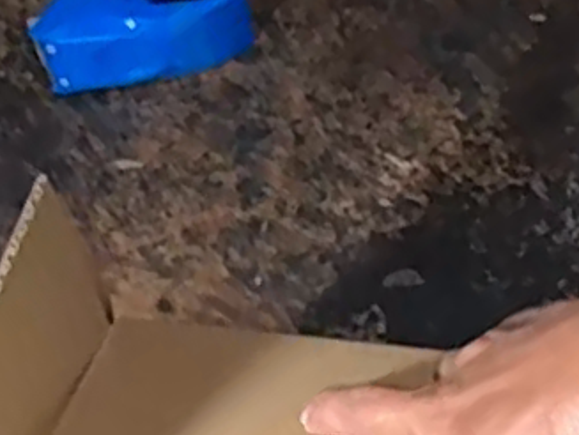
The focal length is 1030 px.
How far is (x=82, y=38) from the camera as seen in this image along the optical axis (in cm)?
72.4

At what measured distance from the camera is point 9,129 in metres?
0.755

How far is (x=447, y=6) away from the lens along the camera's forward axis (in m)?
0.786

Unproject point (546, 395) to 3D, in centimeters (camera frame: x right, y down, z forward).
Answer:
(7.4, 5.1, 29.2)

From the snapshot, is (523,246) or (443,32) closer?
(523,246)

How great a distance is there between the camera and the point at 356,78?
2.487ft

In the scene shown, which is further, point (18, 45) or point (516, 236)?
point (18, 45)

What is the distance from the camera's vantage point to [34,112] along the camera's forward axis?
0.762m

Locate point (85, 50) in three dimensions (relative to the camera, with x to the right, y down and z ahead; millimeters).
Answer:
(-141, -115, 728)

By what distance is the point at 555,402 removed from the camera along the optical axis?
29.0cm

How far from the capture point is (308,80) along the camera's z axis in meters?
0.760

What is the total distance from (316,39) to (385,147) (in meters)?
0.111

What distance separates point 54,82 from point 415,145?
26.7 cm

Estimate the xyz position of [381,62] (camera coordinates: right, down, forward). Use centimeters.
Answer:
(6.7, -11.3, 76.8)

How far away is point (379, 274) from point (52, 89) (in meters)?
0.283

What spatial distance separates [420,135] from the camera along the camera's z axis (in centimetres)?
73.0

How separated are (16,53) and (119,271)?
0.208 m

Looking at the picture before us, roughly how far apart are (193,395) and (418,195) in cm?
32.9

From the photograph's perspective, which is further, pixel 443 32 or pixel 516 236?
pixel 443 32

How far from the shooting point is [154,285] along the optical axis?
0.684 metres

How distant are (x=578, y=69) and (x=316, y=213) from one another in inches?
8.54
